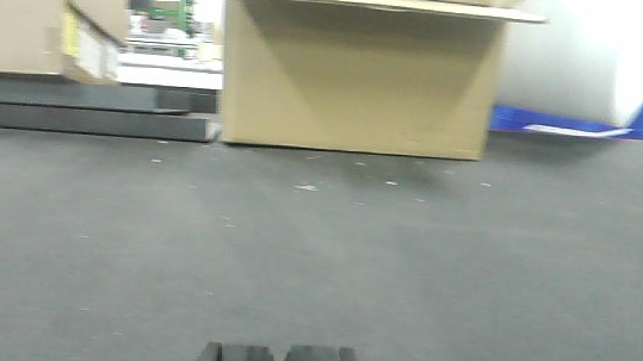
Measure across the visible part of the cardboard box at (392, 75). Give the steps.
Physical span ≈ 44.5 cm
Opposite edges: (224, 64), (495, 82)
Span in the image = √((495 - 224)² + (82 - 64)²) = 272 px
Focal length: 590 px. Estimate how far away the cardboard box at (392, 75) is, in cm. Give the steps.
Distance from the camera = focal length × physical span / span in the image = 590 × 44.5 / 272 = 96.5 cm
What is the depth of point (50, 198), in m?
0.66
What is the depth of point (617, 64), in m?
1.03
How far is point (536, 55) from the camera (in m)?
1.10
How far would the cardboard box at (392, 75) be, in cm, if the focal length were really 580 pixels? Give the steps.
Distance from the camera = focal length × physical span / span in the image = 580 × 44.5 / 272 = 94.9 cm
